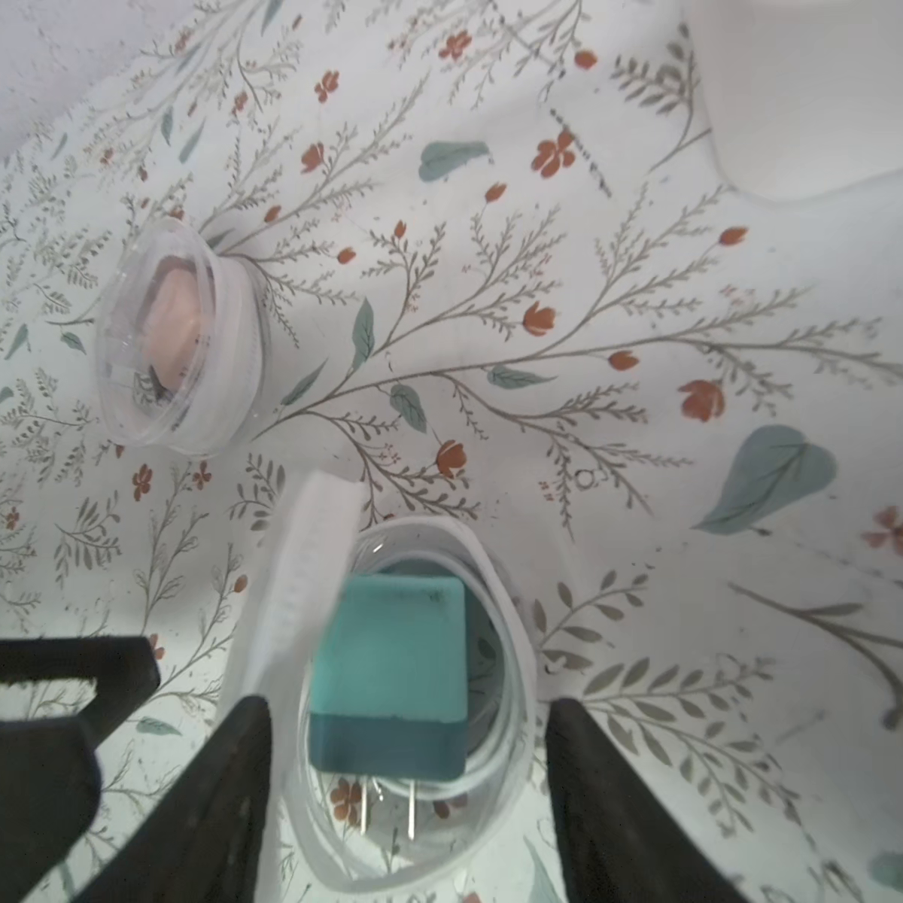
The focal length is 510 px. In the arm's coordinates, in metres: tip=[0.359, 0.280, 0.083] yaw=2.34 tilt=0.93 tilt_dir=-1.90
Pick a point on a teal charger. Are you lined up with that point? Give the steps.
Teal charger: at (392, 682)
Where the gripper would land if it went straight down: (525, 695)
Error right in the image ≈ -0.024 m
Error up in the image ≈ 0.005 m
Image right, in the arm's axes = (cos(yaw), sin(yaw)) = (cos(2.34), sin(2.34)) = (-0.696, 0.718)
Image up, in the arm's axes = (-sin(yaw), cos(yaw)) = (-0.718, -0.696)
Move = error right · image right + error up · image up = -0.024 · (-0.696, 0.718) + 0.005 · (-0.718, -0.696) = (0.013, -0.021) m
Target = tip + move = (0.359, 0.280) + (0.013, -0.021) = (0.372, 0.259) m
Length of the move = √(0.013² + (-0.021)²) = 0.025 m
Lined up (within 0.02 m)? 0.025 ≥ 0.02, so no
